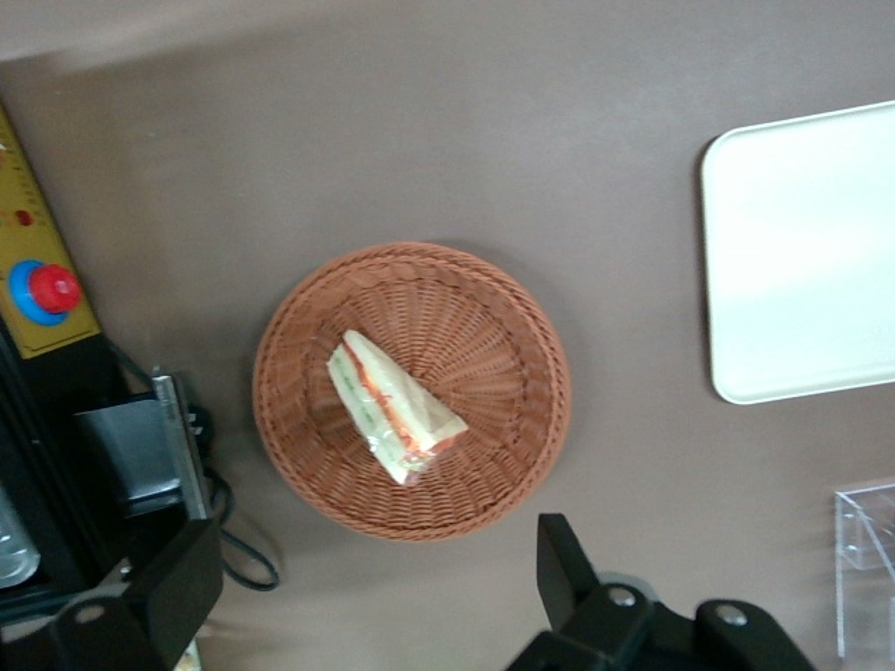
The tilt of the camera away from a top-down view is 14°.
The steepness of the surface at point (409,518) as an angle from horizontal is 58°.
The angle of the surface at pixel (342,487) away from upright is 31°.
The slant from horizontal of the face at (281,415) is 61°.
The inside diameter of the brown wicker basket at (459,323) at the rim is 274 mm.
